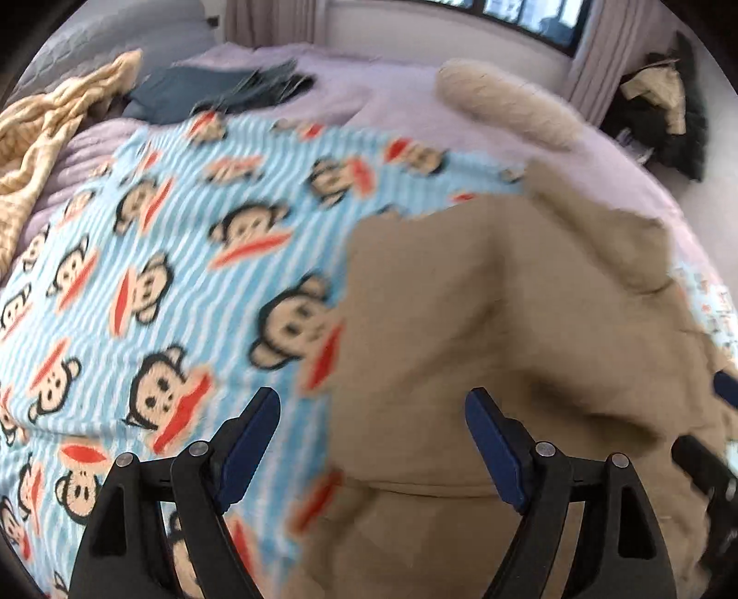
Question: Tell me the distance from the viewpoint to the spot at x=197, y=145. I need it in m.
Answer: 0.261

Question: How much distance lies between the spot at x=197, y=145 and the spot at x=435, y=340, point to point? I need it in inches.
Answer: 14.0

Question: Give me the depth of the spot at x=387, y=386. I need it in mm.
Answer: 141

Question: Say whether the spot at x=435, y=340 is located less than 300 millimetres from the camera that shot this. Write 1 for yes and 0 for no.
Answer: 1

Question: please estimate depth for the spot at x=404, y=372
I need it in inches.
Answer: 5.7

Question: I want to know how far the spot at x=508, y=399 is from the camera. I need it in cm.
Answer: 13.4

